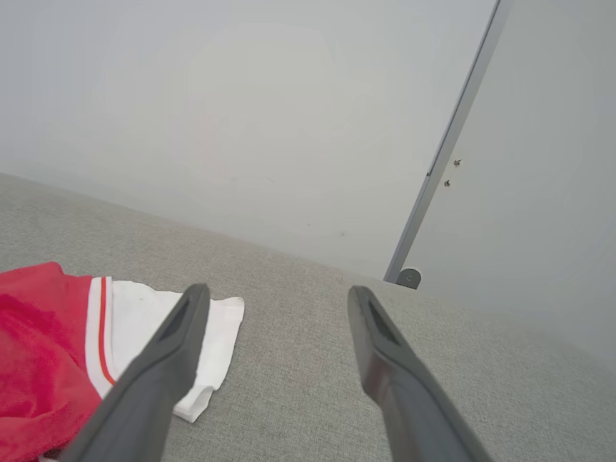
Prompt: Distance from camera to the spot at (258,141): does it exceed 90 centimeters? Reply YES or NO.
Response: NO.

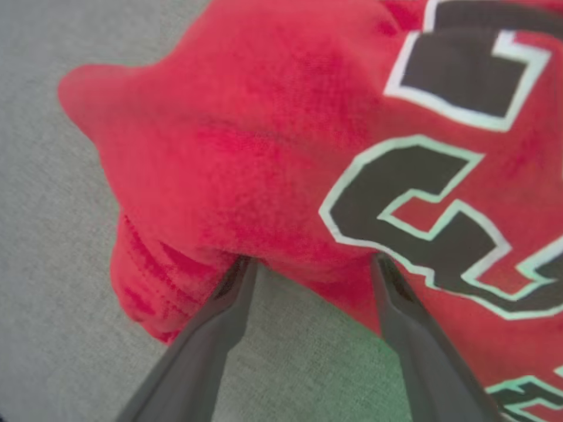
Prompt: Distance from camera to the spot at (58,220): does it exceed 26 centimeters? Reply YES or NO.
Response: NO.

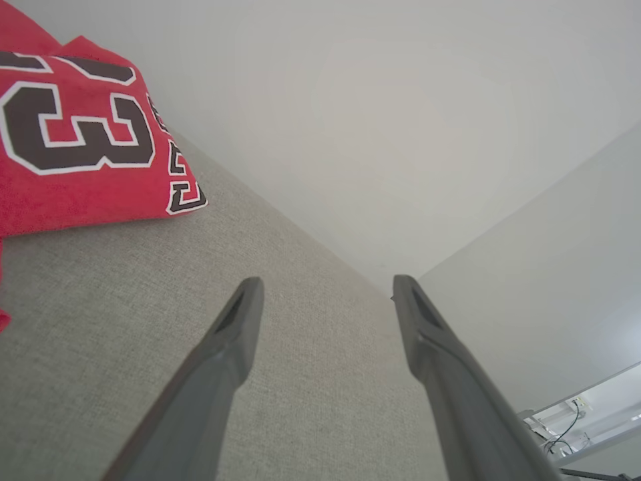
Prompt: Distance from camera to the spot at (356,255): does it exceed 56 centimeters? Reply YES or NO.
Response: YES.

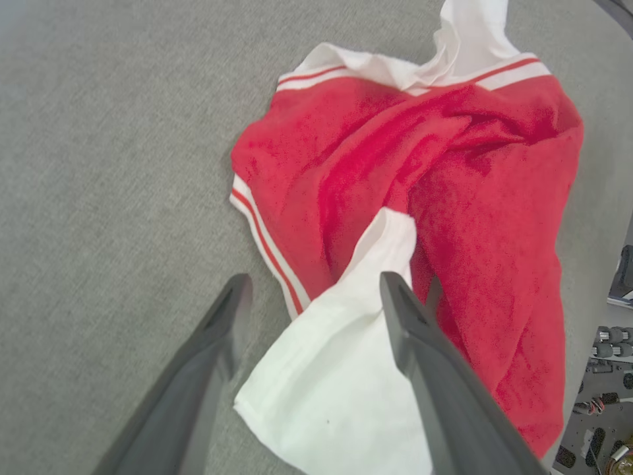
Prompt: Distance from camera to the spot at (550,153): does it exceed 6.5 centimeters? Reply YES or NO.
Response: YES.

